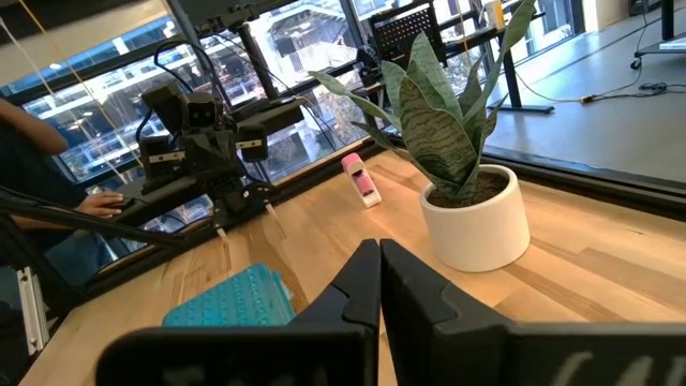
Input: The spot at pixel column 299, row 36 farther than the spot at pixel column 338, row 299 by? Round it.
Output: around 321 cm
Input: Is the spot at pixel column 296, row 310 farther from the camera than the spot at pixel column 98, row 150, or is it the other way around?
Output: the spot at pixel column 98, row 150
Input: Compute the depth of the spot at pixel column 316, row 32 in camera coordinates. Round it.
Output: around 330 cm
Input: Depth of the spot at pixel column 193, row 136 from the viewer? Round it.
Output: around 53 cm
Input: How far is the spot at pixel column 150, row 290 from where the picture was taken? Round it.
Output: around 60 cm
